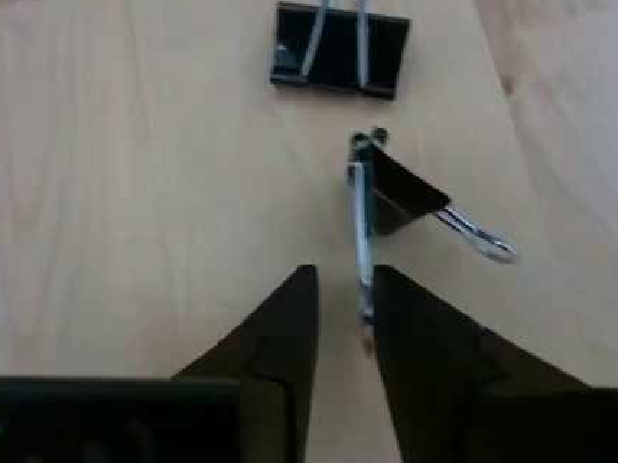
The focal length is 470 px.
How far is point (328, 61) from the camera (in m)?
0.12
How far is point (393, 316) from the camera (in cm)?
8.1
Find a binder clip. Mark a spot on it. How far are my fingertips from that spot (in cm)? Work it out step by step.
Where the fingertips would meet: at (333, 290), depth ≈ 11.0 cm
Binder clip: at (338, 51), depth ≈ 11.8 cm
Ahead = object depth - fingertip depth = 11.8 - 11.0 = 0.8 cm
Right of the fingertips ≈ 0.2 cm
Down from the fingertips ≈ -5.9 cm
Straight-line distance = √(ahead² + right² + down²) = √(0.8² + 0.2² + (-5.9)²) = 6.0 cm
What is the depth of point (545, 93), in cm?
11.9
